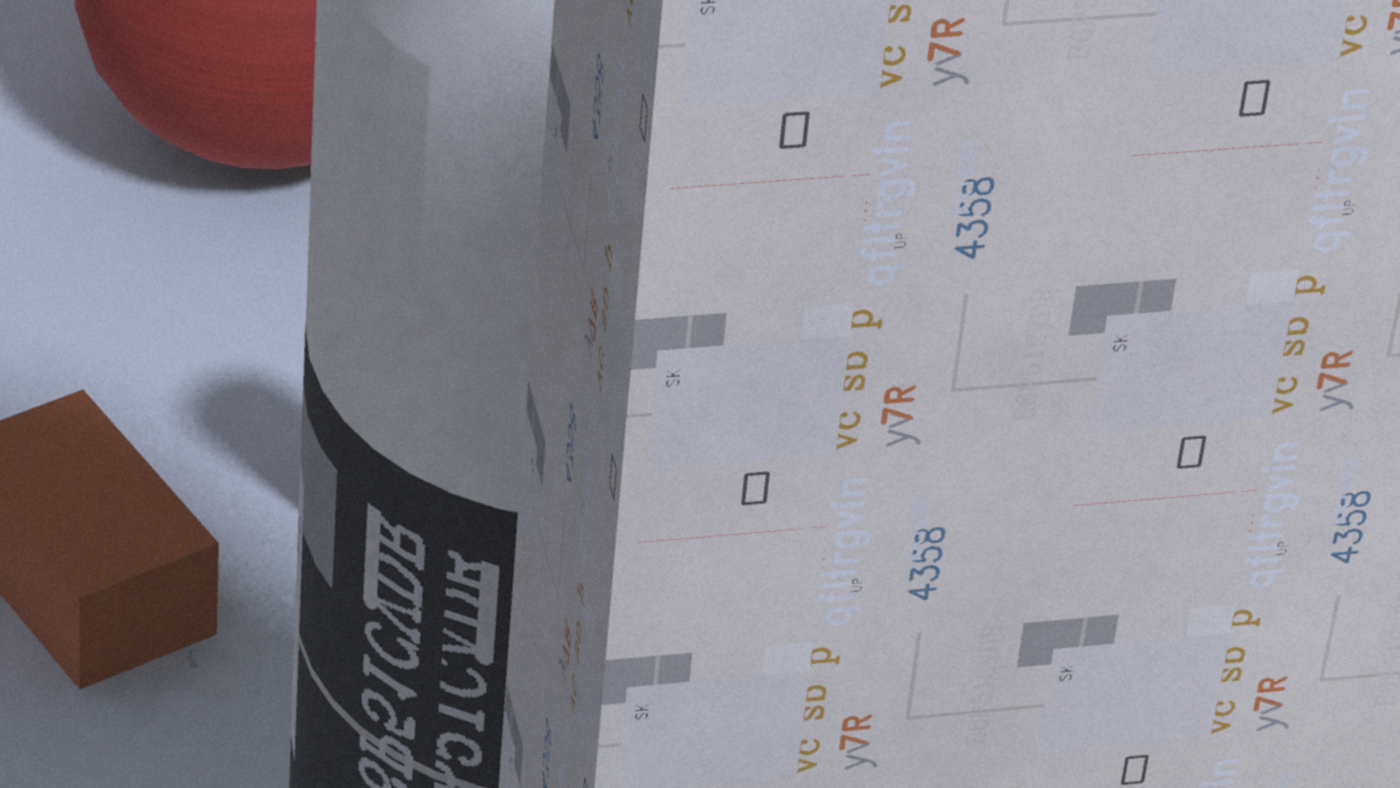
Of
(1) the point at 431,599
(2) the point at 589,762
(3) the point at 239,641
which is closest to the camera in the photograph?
(2) the point at 589,762

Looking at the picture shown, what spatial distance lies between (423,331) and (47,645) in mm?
228

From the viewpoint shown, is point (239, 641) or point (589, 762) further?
point (239, 641)

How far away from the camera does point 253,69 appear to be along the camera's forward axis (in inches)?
42.19

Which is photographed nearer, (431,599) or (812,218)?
(812,218)

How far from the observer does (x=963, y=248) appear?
65.5 cm

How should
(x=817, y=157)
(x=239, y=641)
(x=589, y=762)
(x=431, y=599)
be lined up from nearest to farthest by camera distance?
(x=817, y=157)
(x=589, y=762)
(x=431, y=599)
(x=239, y=641)

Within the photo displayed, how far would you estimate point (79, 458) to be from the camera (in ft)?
3.312

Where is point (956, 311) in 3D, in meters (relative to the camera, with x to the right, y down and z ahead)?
(0.031, -0.010, 0.662)

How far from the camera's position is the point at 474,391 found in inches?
31.43

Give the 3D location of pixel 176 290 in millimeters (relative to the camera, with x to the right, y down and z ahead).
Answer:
(-105, -21, 1085)

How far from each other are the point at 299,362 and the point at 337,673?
0.221 metres

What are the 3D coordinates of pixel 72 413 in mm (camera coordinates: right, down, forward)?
(-119, 4, 1019)

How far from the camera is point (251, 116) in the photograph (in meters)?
1.079

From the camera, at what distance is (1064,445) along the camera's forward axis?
68.0 centimetres

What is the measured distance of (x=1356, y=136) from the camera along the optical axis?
65.6 centimetres

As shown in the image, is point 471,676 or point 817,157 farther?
point 471,676

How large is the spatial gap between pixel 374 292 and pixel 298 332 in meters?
0.279

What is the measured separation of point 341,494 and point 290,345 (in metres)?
0.244

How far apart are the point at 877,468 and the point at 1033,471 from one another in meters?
0.021

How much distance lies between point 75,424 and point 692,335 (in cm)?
38.0

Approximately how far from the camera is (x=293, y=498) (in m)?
1.040

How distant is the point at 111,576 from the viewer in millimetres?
986
